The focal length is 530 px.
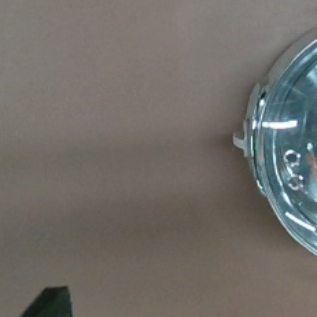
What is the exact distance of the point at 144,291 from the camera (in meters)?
0.673

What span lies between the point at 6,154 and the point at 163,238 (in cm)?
21.1

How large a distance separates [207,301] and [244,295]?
4.5 cm

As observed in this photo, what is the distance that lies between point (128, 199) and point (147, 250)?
0.215ft

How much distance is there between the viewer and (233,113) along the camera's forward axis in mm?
611

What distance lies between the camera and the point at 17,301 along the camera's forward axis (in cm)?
70.8

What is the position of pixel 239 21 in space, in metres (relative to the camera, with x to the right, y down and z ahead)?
(0.091, -0.156, 0.590)

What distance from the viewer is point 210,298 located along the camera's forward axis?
65.9 centimetres

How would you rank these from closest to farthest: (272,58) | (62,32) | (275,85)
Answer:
1. (275,85)
2. (272,58)
3. (62,32)

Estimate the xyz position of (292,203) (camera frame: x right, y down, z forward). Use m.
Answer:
(0.126, 0.043, 0.494)

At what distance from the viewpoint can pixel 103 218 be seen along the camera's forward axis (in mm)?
667

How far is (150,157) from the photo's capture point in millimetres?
641

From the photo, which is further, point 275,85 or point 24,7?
point 24,7

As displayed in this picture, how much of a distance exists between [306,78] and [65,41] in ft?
0.932

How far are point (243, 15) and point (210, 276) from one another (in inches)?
12.26

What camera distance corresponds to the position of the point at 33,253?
692 millimetres

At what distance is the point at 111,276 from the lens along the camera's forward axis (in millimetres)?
678

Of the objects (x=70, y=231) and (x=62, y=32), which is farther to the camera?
(x=70, y=231)

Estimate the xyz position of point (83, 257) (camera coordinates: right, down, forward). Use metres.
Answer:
(-0.086, 0.116, 0.681)

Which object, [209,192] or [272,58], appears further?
[209,192]

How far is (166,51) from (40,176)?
21.2 cm

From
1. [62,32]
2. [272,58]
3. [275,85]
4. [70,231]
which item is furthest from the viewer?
[70,231]

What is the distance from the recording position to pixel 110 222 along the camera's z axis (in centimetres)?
66.6
